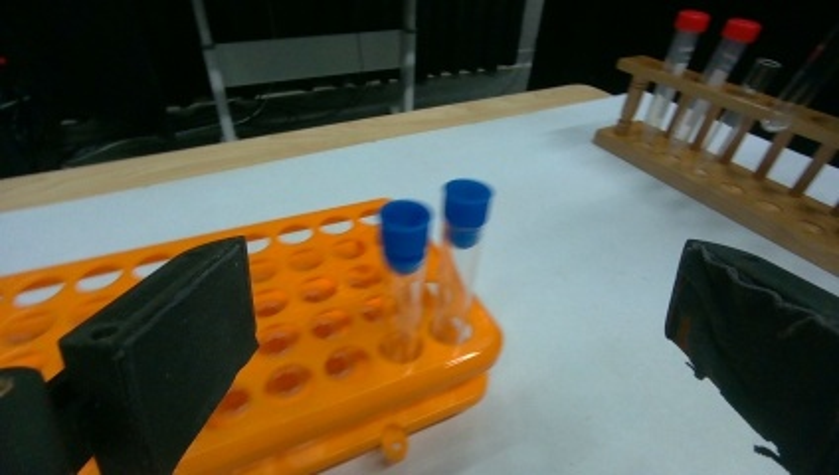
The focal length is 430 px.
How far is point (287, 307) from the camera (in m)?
0.188
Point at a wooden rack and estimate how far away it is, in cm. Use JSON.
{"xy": [770, 206], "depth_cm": 34.0}
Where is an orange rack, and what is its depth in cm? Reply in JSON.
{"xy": [321, 402], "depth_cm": 15.4}
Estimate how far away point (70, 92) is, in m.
1.532
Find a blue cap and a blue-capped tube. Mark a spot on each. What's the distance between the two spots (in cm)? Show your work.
Blue cap: at (406, 216), depth ≈ 13.2 cm
Blue-capped tube: at (467, 198), depth ≈ 13.8 cm
Difference across the image ≈ 2.0 cm
Depth difference = 13.8 - 13.2 = 0.6 cm
Distance = sqrt(difference across the image^2 + depth difference^2) = sqrt(2.0^2 + 0.6^2) = 2.1 cm
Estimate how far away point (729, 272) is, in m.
0.072
